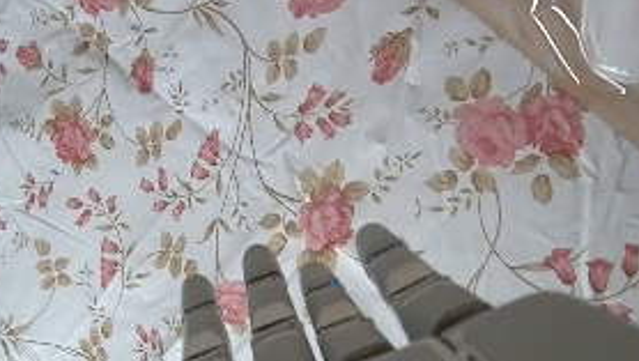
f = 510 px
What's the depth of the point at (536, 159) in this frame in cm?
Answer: 49.7
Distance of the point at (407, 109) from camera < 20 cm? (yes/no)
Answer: No
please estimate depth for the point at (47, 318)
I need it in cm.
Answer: 59.5
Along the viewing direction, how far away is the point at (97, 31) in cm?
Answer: 62.0
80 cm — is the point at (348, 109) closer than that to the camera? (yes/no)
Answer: Yes
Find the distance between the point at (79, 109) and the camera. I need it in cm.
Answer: 60.9
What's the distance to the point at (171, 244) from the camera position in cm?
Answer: 57.4
